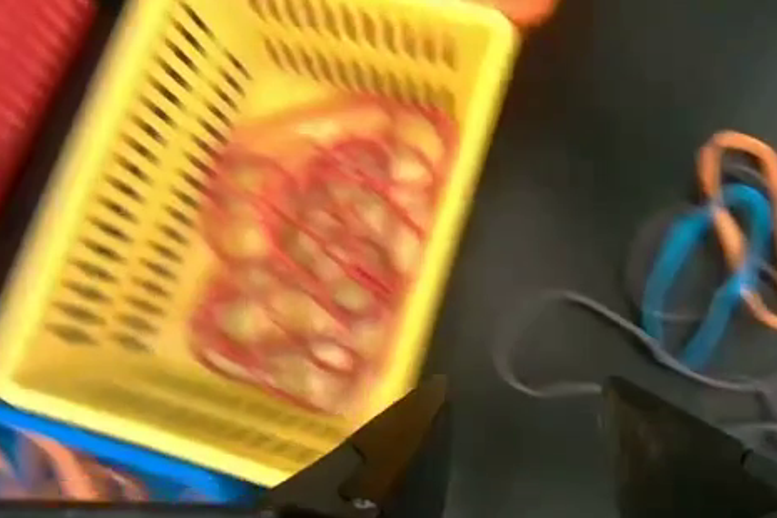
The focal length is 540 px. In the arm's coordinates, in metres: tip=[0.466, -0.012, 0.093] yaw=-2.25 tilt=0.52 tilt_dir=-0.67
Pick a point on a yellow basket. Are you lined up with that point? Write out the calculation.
Yellow basket: at (213, 60)
Spot straight below the gripper: (493, 401)
Error right in the picture ≈ -0.102 m
Error up in the picture ≈ 0.122 m
Picture right, in the arm's axes = (cos(yaw), sin(yaw)) = (cos(-2.25), sin(-2.25)) = (-0.628, -0.778)
Picture up, in the arm's axes = (-sin(yaw), cos(yaw)) = (0.778, -0.628)
Move = error right × picture right + error up × picture up = -0.102 × (-0.628, -0.778) + 0.122 × (0.778, -0.628) = (0.159, 0.003) m
Goal = tip + move = (0.466, -0.012) + (0.159, 0.003) = (0.625, -0.009) m
Length of the move = √(0.159² + 0.003²) = 0.159 m
Lined up (within 0.02 m)? 0.159 ≥ 0.02, so no
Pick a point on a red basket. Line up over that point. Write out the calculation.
Red basket: at (0, 42)
Spot straight below the gripper: (493, 401)
Error right in the picture ≈ -0.175 m
Error up in the picture ≈ 0.125 m
Picture right, in the arm's axes = (cos(yaw), sin(yaw)) = (cos(-2.25), sin(-2.25)) = (-0.628, -0.778)
Picture up, in the arm's axes = (-sin(yaw), cos(yaw)) = (0.778, -0.628)
Move = error right × picture right + error up × picture up = -0.175 × (-0.628, -0.778) + 0.125 × (0.778, -0.628) = (0.207, 0.058) m
Goal = tip + move = (0.466, -0.012) + (0.207, 0.058) = (0.673, 0.046) m
Length of the move = √(0.207² + 0.058²) = 0.215 m
Already lined up (within 0.02 m)? 0.215 ≥ 0.02, so no
